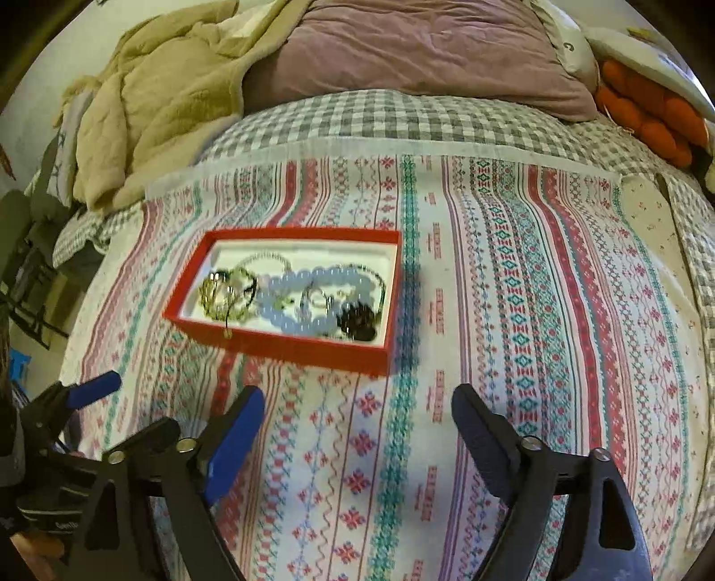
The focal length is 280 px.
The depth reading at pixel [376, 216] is 268 mm.
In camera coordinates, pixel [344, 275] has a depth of 197 mm.
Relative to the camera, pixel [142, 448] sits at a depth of 96 mm.
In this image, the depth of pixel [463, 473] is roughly 153 mm.
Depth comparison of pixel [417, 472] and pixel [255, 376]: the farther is pixel [255, 376].
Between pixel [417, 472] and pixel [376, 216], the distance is 232 mm.
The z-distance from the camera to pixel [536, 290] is 207 mm.
